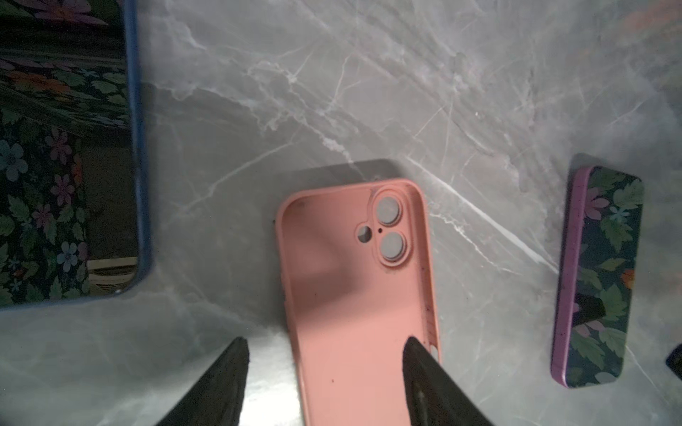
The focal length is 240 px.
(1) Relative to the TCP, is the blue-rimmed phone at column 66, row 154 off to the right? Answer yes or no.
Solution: no
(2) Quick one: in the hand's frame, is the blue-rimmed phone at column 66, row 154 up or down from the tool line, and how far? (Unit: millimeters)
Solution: up by 70 mm
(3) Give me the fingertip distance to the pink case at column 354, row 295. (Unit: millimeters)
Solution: 27 mm
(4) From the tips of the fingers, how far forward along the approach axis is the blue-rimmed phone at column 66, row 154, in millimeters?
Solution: 18 mm
